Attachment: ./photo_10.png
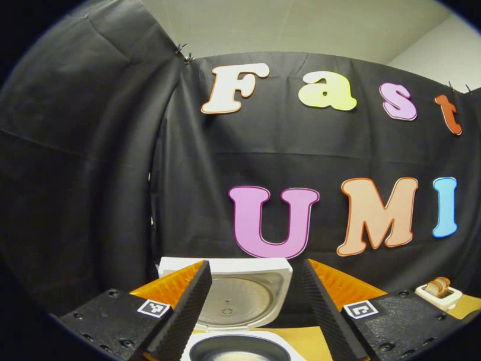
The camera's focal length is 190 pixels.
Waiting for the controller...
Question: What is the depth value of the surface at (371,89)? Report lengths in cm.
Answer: 56.4 centimeters

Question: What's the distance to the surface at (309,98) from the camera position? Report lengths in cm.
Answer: 62.5 centimeters

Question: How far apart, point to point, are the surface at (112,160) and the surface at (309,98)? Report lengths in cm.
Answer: 72.5 centimeters

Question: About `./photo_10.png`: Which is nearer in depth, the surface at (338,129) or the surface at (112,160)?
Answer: the surface at (112,160)

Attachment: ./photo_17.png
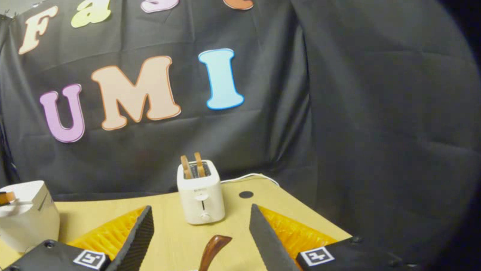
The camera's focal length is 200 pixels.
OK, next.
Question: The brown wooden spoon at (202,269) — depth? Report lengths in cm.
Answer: 25.2 centimeters

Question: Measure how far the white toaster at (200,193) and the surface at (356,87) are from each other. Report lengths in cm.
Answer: 78.1 centimeters

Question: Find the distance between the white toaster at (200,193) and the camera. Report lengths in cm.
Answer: 49.6 centimeters

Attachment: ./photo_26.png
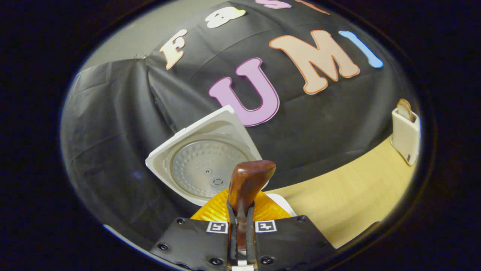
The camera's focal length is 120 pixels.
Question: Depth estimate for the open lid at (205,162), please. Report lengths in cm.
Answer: 21.8 centimeters

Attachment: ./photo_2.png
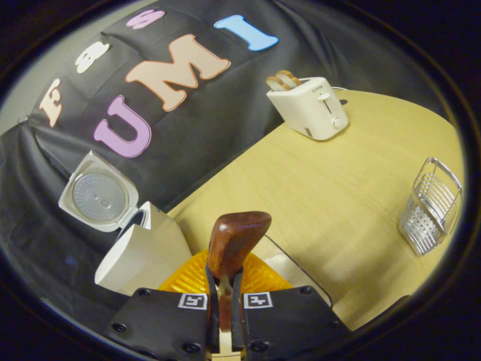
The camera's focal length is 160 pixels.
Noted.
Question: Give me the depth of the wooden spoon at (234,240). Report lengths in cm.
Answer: 7.8 centimeters

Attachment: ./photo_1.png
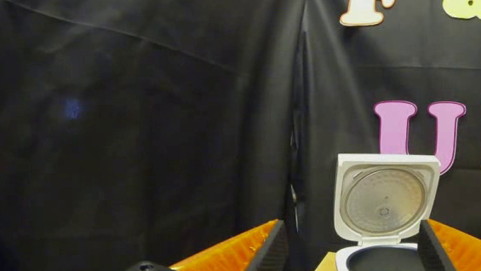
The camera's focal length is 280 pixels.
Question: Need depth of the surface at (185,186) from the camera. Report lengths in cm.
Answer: 59.3 centimeters

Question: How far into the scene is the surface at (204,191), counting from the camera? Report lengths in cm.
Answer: 65.0 centimeters

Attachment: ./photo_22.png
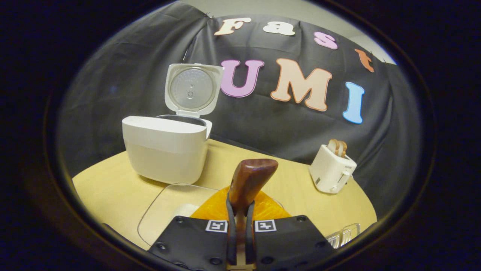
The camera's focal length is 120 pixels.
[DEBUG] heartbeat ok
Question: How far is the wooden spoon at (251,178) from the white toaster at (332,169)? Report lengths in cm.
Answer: 43.1 centimeters

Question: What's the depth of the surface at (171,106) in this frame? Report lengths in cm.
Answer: 44.0 centimeters

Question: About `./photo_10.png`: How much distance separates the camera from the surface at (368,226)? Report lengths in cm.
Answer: 50.5 centimeters

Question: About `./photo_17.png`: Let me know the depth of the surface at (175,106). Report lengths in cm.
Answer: 77.4 centimeters

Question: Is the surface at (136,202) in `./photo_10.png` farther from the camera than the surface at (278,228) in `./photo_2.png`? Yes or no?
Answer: yes

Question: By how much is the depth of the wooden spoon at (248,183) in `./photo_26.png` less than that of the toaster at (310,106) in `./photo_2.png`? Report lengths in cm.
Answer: 24.0 centimeters

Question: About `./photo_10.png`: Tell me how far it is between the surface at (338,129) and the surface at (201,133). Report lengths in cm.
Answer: 51.1 centimeters

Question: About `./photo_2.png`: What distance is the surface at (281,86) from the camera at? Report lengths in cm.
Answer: 36.5 centimeters

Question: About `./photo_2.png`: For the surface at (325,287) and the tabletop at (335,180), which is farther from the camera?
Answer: the tabletop at (335,180)

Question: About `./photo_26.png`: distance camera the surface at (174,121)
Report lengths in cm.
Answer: 56.6 centimeters

